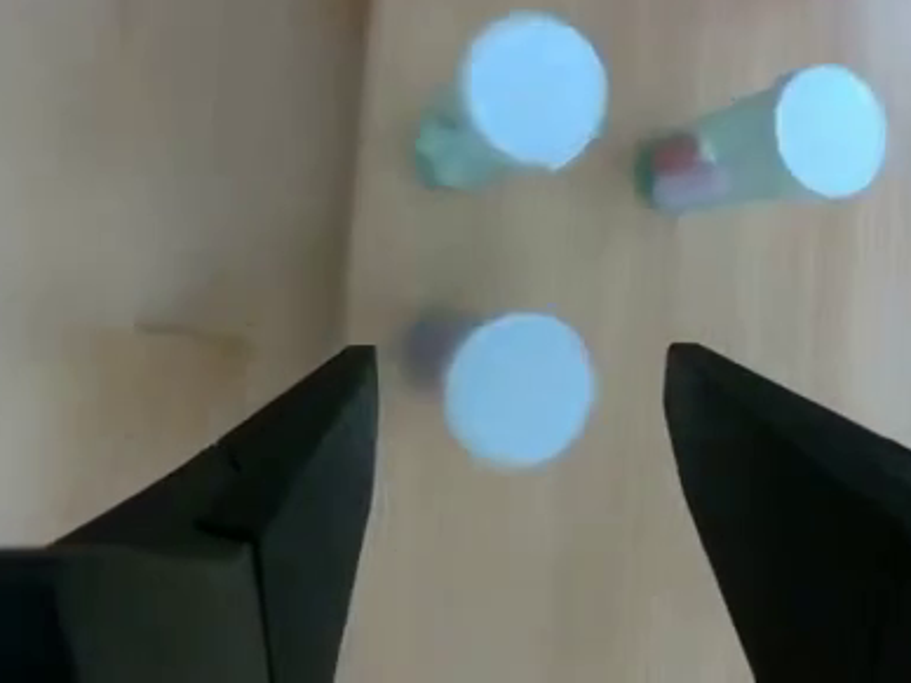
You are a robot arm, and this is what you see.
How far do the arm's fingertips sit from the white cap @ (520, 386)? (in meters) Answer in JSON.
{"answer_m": 0.02}

